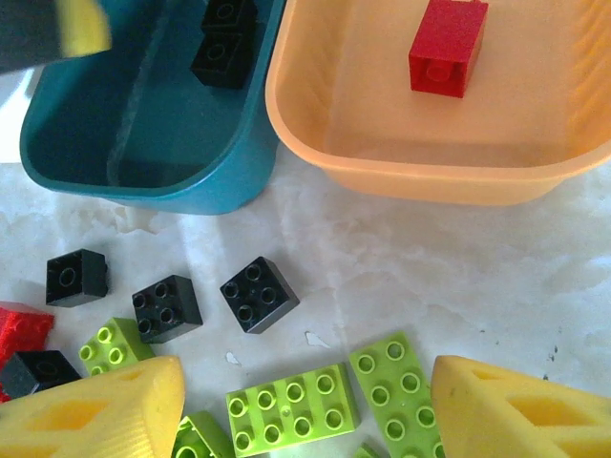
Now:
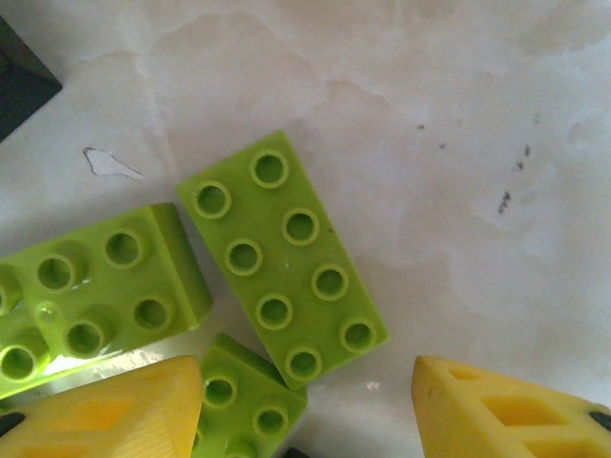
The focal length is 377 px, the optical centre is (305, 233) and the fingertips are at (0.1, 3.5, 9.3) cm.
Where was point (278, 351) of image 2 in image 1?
[396, 455]
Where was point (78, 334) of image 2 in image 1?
[300, 424]
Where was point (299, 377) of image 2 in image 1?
out of view
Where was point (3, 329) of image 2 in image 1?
[266, 416]
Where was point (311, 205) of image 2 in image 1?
[416, 371]
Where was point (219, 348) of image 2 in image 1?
[363, 449]
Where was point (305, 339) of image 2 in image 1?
[412, 450]
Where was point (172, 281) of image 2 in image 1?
[344, 403]
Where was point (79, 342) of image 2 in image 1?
[300, 428]
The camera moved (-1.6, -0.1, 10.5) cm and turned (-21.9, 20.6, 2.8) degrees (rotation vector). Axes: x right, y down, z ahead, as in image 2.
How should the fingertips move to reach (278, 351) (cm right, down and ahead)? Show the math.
In image 1: (396, 455)
Lens distortion: small
Corrected for the turn = (396, 455) rotated by (21.9, -20.6, -2.8) degrees = (260, 286)
Shift in y = 286 - 351 = -65 px
Pixels from centre = 286 - 233 = 53 px
Depth = (focal length * move down - pixels from centre * move ahead) / shift = (377 * (-0.1) - 53 * 10.5) / (-65) = (-37.7 - 556.5) / (-65) = -594.2 / (-65) = 9.1 cm
Right of the camera = (x - centre x) * depth / focal length = (278 - 305) * 9.1 / 377 = -0.7 cm
Down from the camera = (y - centre y) * depth / focal length = (351 - 233) * 9.1 / 377 = 2.8 cm
From the fingertips = (right, down, depth) - fingertips = (-0.7, 2.8, 9.1) - (0.1, 3.5, 9.3) = (-0.8, -0.7, -0.2) cm
Between the fingers? yes
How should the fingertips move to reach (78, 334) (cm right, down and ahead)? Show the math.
In image 1: (300, 424)
Lens distortion: small
Corrected for the turn = (300, 424) rotated by (21.9, -20.6, -2.8) degrees = (170, 274)
Shift in x = 170 - 78 = 92 px
Pixels from centre = 170 - 305 = -135 px
Depth = (focal length * move right - pixels from centre * move ahead) / shift = (377 * (-1.6) - (-135) * 10.5) / 92 = (-603.2 - (-1417.5)) / 92 = 814.3 / 92 = 8.9 cm
Right of the camera = (x - centre x) * depth / focal length = (78 - 305) * 8.9 / 377 = -5.4 cm
Down from the camera = (y - centre y) * depth / focal length = (334 - 233) * 8.9 / 377 = 2.4 cm
From the fingertips = (right, down, depth) - fingertips = (-5.4, 2.4, 8.9) - (0.1, 3.5, 9.3) = (-5.5, -1.1, -0.4) cm
Between the fingers? no
